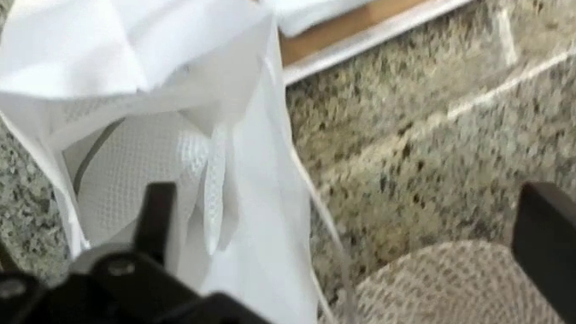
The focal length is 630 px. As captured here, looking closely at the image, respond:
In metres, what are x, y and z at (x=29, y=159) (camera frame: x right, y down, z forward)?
(-0.257, -0.002, 0.602)

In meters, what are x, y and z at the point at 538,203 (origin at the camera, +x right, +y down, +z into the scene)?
(0.059, 0.010, 0.156)

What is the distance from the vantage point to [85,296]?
110mm

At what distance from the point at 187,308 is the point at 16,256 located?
59.5 centimetres

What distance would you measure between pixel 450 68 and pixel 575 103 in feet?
0.43

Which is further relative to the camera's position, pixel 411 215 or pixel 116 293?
pixel 411 215

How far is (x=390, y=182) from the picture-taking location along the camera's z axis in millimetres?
631

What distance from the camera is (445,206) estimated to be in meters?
0.67

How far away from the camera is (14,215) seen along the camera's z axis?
612mm

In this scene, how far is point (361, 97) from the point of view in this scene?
692 mm

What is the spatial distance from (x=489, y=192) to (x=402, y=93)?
0.459ft

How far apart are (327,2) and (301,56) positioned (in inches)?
2.83

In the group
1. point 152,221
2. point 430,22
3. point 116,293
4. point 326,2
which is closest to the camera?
point 116,293

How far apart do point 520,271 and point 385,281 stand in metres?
0.17

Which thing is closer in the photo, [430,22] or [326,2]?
[326,2]

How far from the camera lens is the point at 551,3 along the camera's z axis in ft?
2.48

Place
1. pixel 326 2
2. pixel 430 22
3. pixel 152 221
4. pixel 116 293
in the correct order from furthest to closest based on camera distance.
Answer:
pixel 430 22
pixel 326 2
pixel 152 221
pixel 116 293

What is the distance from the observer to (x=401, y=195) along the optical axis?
25.25 inches

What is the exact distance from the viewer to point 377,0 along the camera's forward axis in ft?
2.16

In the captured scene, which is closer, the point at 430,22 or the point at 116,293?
the point at 116,293

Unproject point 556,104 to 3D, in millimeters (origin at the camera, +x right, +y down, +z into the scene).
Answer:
(274, -59, 668)

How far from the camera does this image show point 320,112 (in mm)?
680

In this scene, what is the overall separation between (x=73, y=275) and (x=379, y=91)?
606 millimetres
